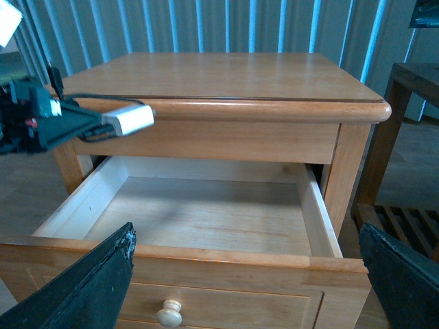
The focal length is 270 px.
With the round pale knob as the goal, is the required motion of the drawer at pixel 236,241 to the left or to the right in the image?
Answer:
left
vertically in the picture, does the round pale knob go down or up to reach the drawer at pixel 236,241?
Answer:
up
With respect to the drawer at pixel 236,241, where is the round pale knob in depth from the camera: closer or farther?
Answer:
closer
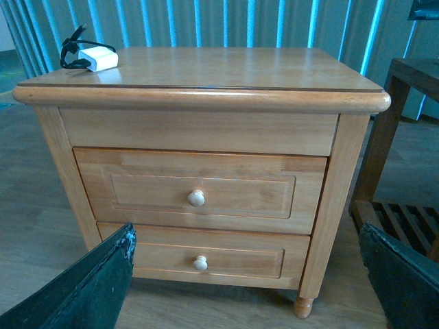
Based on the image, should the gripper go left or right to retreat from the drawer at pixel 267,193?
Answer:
left
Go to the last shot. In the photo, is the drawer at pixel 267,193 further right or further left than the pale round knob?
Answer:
right
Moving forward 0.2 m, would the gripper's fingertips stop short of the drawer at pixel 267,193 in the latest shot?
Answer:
Yes.
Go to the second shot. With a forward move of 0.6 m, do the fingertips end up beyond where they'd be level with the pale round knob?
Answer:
Yes.
